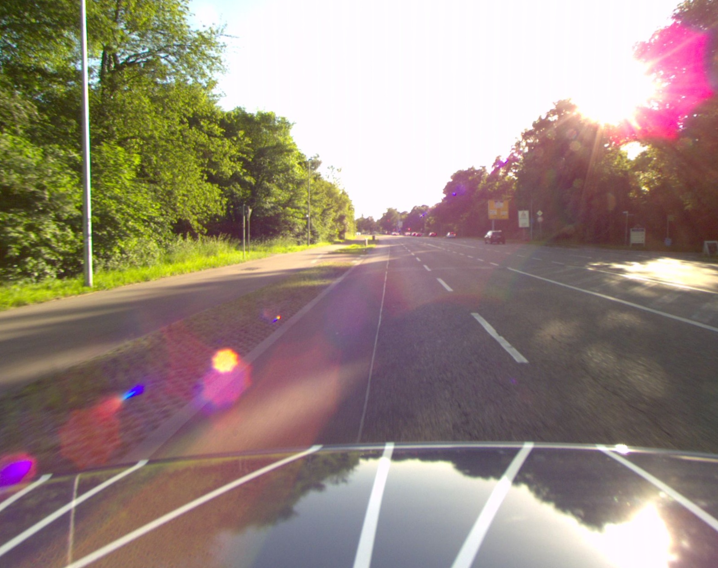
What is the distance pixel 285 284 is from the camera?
13242 millimetres

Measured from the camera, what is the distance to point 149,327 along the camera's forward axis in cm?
782

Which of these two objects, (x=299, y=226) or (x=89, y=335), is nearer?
(x=89, y=335)

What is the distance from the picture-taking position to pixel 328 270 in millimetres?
18255

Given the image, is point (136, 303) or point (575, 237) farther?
point (575, 237)

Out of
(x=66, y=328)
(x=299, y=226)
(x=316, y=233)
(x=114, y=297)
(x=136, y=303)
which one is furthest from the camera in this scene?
(x=316, y=233)

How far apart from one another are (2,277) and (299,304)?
7.16m

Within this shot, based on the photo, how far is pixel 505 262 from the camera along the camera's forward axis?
20659 mm

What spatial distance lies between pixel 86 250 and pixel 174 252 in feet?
21.5

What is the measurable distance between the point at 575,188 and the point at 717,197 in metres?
21.8

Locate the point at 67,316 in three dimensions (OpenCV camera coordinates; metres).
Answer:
(-5.79, 0.59, 8.93)

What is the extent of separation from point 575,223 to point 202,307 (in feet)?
171

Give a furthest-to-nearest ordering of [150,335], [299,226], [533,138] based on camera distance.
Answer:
[533,138] → [299,226] → [150,335]

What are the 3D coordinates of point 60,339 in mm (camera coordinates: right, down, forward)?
(-4706, 832, 7127)

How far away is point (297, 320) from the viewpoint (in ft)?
27.6

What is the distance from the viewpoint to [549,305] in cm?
891

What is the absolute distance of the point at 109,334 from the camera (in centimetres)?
745

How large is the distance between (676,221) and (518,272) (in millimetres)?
27801

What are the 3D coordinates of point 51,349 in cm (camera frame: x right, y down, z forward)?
(-442, 90, 653)

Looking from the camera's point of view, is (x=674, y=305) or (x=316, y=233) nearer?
(x=674, y=305)

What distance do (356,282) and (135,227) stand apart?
779cm

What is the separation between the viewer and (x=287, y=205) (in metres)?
40.7

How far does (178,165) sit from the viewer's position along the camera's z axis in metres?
22.0
